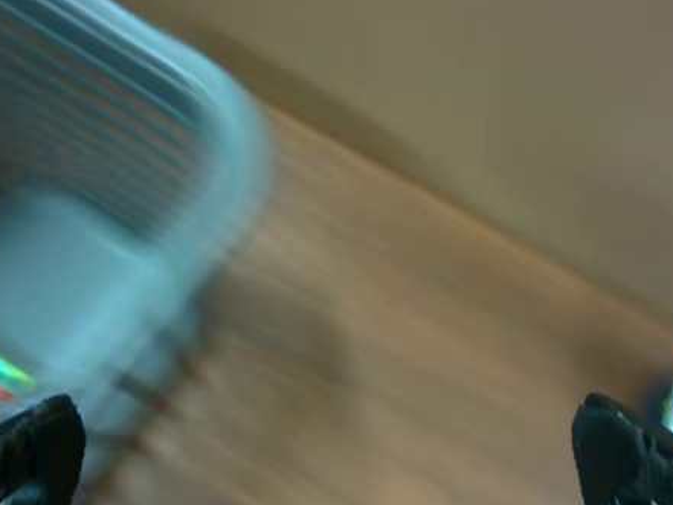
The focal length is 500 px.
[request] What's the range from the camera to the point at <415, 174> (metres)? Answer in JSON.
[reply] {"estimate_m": 0.574}
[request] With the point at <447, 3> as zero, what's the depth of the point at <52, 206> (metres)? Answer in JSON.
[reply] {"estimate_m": 0.085}
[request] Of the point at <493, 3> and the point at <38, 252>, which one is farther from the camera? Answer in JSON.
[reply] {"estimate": "point at <38, 252>"}
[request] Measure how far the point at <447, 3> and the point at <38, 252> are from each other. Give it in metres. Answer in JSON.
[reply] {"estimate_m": 0.413}
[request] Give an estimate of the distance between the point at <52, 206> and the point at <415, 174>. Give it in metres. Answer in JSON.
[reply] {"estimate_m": 0.381}
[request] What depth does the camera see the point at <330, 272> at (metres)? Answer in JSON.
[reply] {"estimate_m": 0.518}
